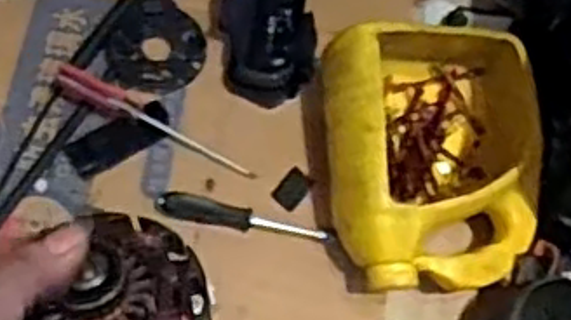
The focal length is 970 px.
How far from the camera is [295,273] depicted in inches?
34.05

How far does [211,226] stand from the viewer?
85.7 cm

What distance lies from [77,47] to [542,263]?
467 millimetres

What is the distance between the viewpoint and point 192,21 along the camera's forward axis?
36.93 inches

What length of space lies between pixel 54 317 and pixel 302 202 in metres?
0.557

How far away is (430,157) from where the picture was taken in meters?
0.897

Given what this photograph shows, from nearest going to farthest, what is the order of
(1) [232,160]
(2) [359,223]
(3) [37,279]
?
(3) [37,279]
(2) [359,223]
(1) [232,160]

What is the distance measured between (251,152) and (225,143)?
25 mm

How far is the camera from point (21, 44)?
0.921 meters

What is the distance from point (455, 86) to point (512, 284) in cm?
20.2

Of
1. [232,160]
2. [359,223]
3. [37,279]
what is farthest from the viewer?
[232,160]

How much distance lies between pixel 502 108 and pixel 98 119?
0.369 m

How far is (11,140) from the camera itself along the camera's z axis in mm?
872

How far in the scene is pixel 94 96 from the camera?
860 mm

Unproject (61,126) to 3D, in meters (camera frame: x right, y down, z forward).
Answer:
(-0.205, -0.031, 0.881)

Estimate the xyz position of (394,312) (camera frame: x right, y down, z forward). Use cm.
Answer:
(9.4, 13.3, 87.8)

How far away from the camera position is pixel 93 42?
922mm

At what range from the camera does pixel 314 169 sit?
2.967 feet

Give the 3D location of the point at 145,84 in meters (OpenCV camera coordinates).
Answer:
(-0.131, -0.071, 0.904)

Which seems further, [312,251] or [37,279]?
[312,251]

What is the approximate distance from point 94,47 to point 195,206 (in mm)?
191

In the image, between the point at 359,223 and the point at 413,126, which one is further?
the point at 413,126
